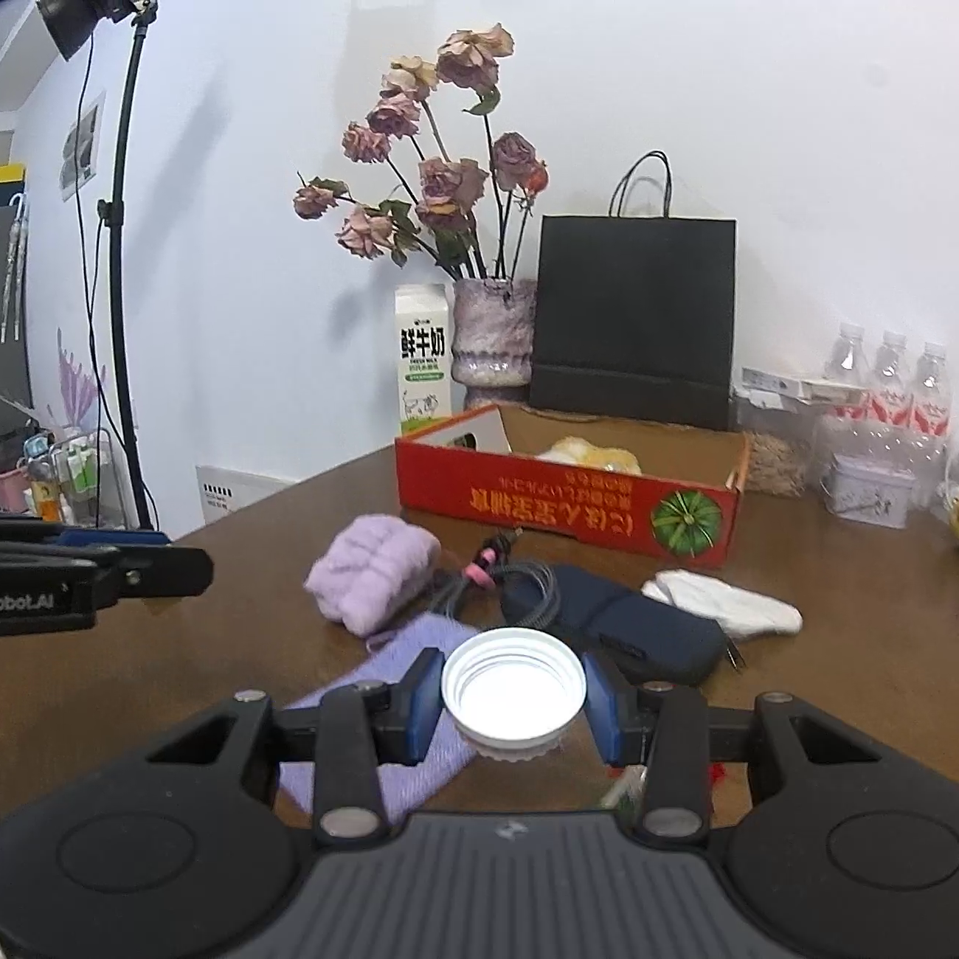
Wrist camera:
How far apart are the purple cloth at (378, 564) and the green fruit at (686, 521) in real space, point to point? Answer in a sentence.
The distance is about 9.6 inches.

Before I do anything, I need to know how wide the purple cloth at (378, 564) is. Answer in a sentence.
I'd put it at 3.5 inches.

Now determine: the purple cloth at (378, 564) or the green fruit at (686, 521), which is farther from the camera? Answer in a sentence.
My answer is the green fruit.

